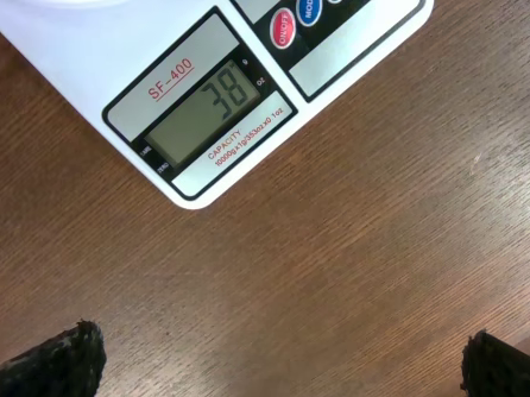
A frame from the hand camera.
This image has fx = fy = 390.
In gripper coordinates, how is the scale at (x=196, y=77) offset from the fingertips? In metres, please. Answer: left: 0.040 m / up: 0.052 m / forward: 0.104 m
